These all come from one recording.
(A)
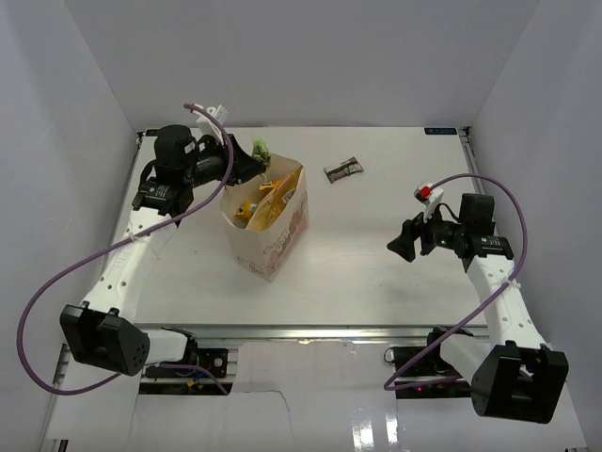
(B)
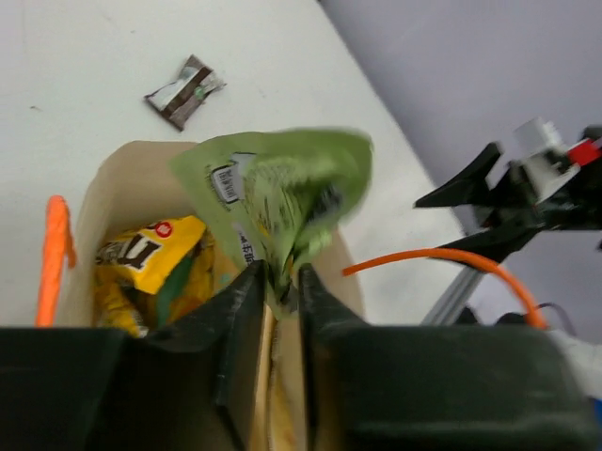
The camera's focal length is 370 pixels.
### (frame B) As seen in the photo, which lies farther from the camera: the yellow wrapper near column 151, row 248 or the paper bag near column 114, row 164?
the yellow wrapper

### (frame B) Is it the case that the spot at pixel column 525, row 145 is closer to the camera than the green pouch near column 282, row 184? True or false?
false

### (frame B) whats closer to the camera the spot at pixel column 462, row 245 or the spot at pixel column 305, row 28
the spot at pixel column 462, row 245

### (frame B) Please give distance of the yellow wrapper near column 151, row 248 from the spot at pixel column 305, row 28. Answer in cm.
63.0 centimetres

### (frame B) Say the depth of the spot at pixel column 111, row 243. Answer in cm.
26.0 centimetres

